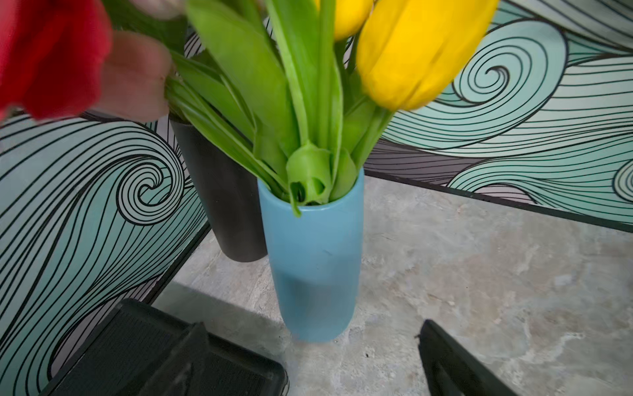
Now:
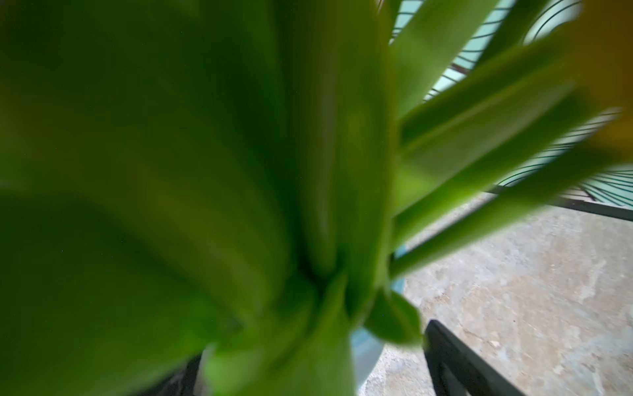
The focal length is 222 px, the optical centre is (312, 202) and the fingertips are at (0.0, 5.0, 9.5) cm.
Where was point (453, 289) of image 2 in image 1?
[421, 264]
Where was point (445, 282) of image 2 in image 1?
[414, 259]
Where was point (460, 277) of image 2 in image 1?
[426, 255]
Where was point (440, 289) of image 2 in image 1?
[410, 264]
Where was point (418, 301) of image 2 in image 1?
[392, 272]
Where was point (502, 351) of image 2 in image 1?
[456, 309]
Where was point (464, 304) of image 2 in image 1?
[429, 275]
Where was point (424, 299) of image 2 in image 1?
[397, 271]
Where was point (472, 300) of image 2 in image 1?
[436, 272]
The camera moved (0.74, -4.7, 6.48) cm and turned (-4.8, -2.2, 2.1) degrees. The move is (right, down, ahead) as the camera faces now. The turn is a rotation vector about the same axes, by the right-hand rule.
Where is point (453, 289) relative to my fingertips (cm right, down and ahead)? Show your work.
Match in image 1: (421, 264)
Lens distortion: small
Corrected for the turn = (421, 264) rotated by (4.8, 2.2, -2.1) degrees = (431, 241)
Parallax in y = 241 - 289 = -48 px
Pixels from centre = 241 - 202 = 39 px
Depth = (focal length * move down - pixels from centre * move ahead) / parallax = (222 * (-4.7) - 39 * 6.48) / (-48) = (-1043.4 - 252.72) / (-48) = -1296.12 / (-48) = 27.0 cm
Right of the camera ~ 17.3 cm
Down from the camera ~ 10.0 cm
Offset = (right, down, depth) - fingertips = (17.3, 10.0, 27.0) - (0.0, 5.0, 9.5) = (17.3, 5.0, 17.5) cm
Is that point where the fingertips would close? no
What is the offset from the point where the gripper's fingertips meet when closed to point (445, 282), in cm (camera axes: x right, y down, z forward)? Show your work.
Match in image 1: (414, 259)
Lens distortion: small
Corrected for the turn = (414, 259) rotated by (4.8, 2.2, -2.1) degrees = (424, 237)
Parallax in y = 237 - 282 = -45 px
Pixels from centre = 237 - 202 = 35 px
Depth = (focal length * move down - pixels from centre * move ahead) / parallax = (222 * (-4.7) - 35 * 6.48) / (-45) = (-1043.4 - 226.8) / (-45) = -1270.2 / (-45) = 28.2 cm
Right of the camera ~ 17.0 cm
Down from the camera ~ 9.6 cm
Offset = (right, down, depth) - fingertips = (17.0, 9.6, 28.2) - (0.0, 5.0, 9.5) = (17.0, 4.6, 18.7) cm
Is that point where the fingertips would close? no
